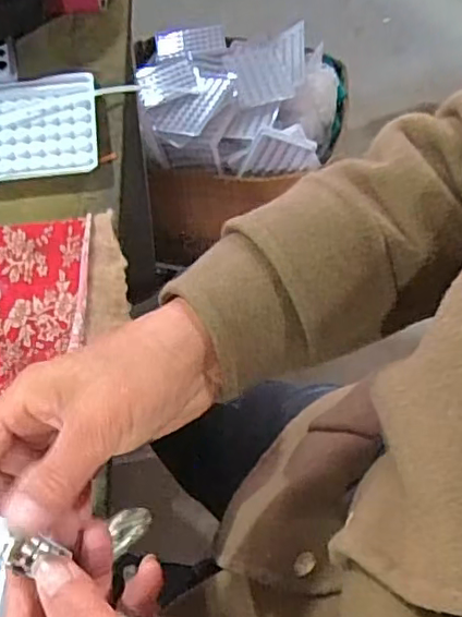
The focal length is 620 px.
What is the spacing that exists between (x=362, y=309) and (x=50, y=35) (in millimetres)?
395

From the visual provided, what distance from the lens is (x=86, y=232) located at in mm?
421

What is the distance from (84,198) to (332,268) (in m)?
0.238

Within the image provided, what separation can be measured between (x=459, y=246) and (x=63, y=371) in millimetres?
201

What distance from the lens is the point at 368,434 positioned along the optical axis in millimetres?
395

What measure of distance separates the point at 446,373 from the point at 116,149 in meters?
0.341

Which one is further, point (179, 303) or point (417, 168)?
point (417, 168)

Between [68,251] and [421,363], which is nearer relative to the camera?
[421,363]

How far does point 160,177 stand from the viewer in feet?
3.225

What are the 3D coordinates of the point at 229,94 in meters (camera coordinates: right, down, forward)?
(-0.007, -0.335, 1.017)

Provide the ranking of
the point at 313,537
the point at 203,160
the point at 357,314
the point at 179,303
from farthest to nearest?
the point at 203,160 → the point at 313,537 → the point at 357,314 → the point at 179,303

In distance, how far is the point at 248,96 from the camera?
3.327 feet

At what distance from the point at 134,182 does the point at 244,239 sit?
72.6cm

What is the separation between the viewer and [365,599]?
238 mm

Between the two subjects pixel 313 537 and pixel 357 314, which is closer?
pixel 357 314

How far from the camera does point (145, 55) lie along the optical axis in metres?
1.129

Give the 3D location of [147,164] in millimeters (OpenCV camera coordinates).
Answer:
(-137, -229, 1010)

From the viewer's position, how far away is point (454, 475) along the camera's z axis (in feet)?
0.671

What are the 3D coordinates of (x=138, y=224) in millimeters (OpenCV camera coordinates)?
(-162, -144, 1077)

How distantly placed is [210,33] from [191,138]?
0.829 feet

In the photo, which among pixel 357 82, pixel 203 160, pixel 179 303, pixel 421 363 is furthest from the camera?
pixel 357 82

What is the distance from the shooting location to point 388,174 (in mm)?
324

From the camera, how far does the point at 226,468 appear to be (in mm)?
598
